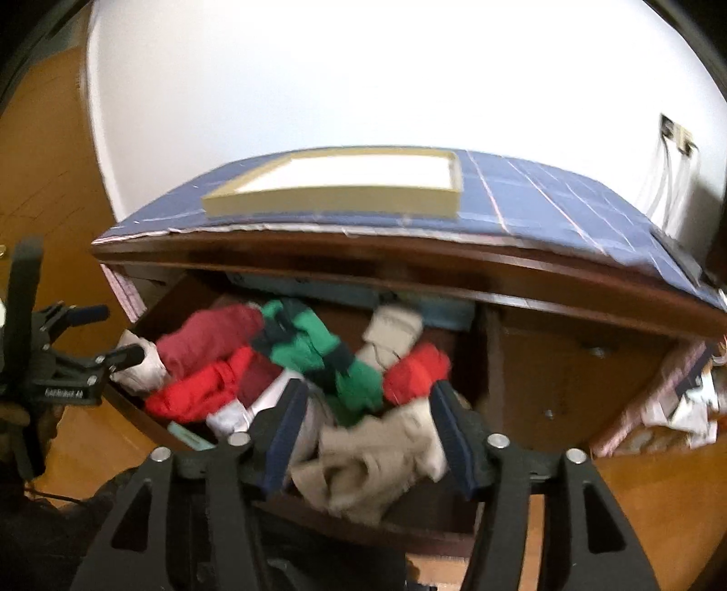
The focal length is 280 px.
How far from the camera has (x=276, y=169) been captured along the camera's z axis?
1.518 feet

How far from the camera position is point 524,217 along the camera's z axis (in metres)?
0.240

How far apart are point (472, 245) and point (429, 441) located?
0.155 metres

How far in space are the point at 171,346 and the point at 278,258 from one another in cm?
15.7

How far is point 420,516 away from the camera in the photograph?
0.652 feet

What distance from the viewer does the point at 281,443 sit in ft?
0.275

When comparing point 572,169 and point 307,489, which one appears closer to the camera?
point 307,489

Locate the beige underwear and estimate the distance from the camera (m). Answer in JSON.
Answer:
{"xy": [364, 464], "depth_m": 0.167}

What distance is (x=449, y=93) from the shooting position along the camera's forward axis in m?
0.483

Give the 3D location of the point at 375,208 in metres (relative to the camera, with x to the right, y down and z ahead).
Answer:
(0.009, -0.092, 0.239)

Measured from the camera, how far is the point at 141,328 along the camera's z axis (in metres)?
0.299

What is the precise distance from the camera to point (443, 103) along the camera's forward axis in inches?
19.89

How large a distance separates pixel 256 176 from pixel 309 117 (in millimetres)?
340

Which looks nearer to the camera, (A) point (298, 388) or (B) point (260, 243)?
(A) point (298, 388)

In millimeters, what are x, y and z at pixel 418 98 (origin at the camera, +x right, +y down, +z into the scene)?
(122, -498, 511)

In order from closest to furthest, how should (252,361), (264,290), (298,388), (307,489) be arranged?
(298,388), (307,489), (252,361), (264,290)

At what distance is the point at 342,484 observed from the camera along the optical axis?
163 mm

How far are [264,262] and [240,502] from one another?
24.5cm
